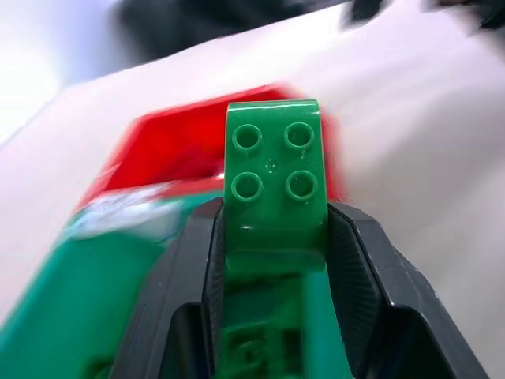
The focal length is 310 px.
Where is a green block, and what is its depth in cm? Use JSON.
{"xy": [276, 208], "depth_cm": 8.8}
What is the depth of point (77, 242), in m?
0.17
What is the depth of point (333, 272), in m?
0.08
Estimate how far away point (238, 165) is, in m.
0.09
